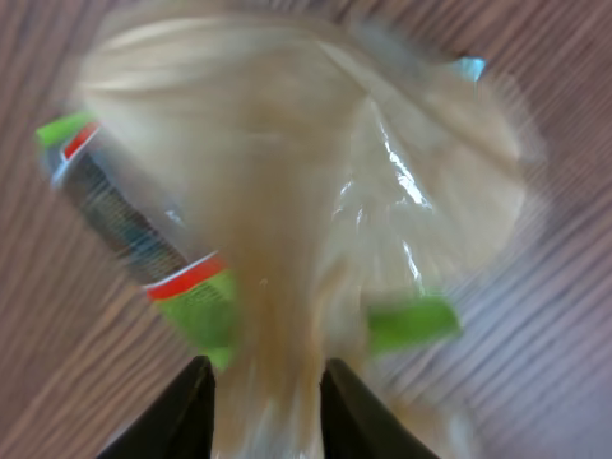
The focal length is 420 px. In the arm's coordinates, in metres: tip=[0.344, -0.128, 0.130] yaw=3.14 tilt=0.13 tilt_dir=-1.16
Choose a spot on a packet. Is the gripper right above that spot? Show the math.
Packet: at (295, 166)
Where the gripper would land: (279, 219)
Offset right in the image ≈ 0.008 m
Offset up in the image ≈ 0.028 m
Image right, in the arm's axes = (cos(yaw), sin(yaw)) = (cos(3.14), sin(3.14)) = (-1.000, 0.002)
Image up, in the arm's axes = (-sin(yaw), cos(yaw)) = (-0.002, -1.000)
Move = offset right × image right + offset up × image up = 0.008 × (-1.000, 0.002) + 0.028 × (-0.002, -1.000) = (-0.008, -0.028) m
New position = tip + move = (0.344, -0.128) + (-0.008, -0.028) = (0.336, -0.156) m
Distance to move = √((-0.008)² + (-0.028)²) = 0.029 m
Lined up (within 0.02 m)? 0.029 ≥ 0.02, so no
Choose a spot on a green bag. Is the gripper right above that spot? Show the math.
Green bag: at (195, 306)
Where the gripper would land: (279, 219)
Offset right in the image ≈ -0.047 m
Offset up in the image ≈ -0.053 m
Image right, in the arm's axes = (cos(yaw), sin(yaw)) = (cos(3.14), sin(3.14)) = (-1.000, 0.002)
Image up, in the arm's axes = (-sin(yaw), cos(yaw)) = (-0.002, -1.000)
Move = offset right × image right + offset up × image up = -0.047 × (-1.000, 0.002) + (-0.053) × (-0.002, -1.000) = (0.047, 0.053) m
New position = tip + move = (0.344, -0.128) + (0.047, 0.053) = (0.391, -0.075) m
Distance to move = √(0.047² + 0.053²) = 0.071 m
Lined up (within 0.02 m)? 0.071 ≥ 0.02, so no
